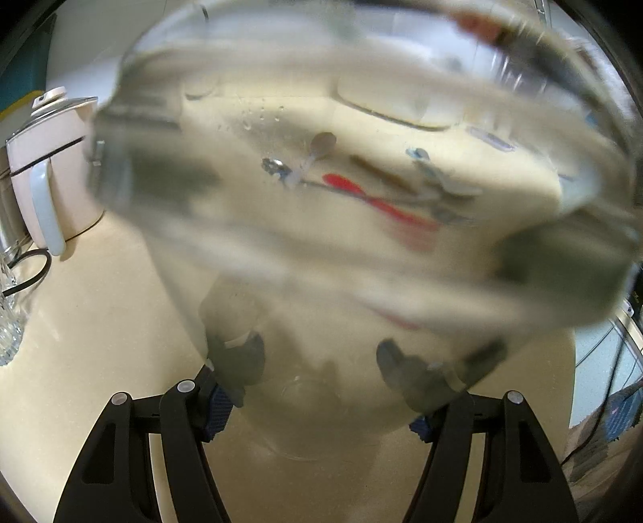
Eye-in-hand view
Between the spot at pixel (243,465) and the spot at pixel (184,343), the lens is nearest to the spot at pixel (243,465).
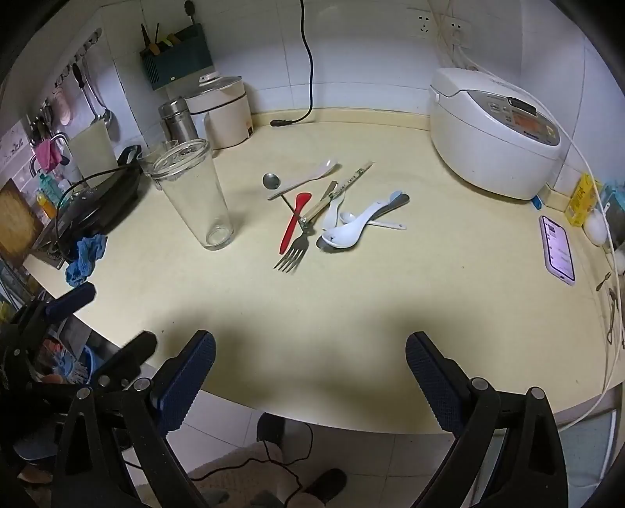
Between the spot at pixel (262,111) and the spot at pixel (508,312), the lens is nearest to the spot at pixel (508,312).
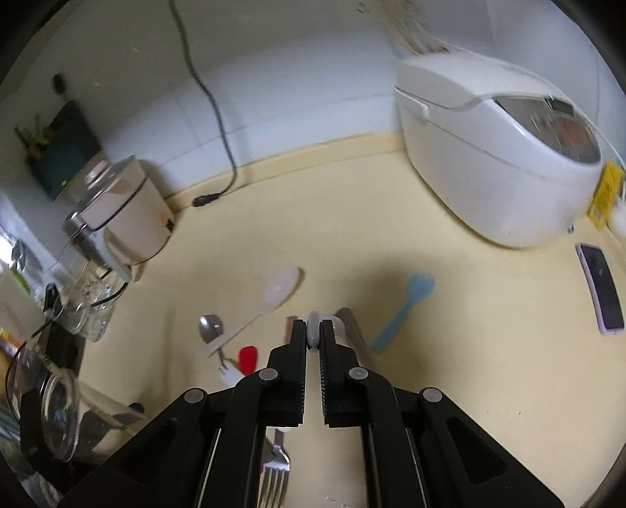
Between the spot at pixel (158,246) and the spot at pixel (151,298), the lens is nearest to the spot at pixel (151,298).
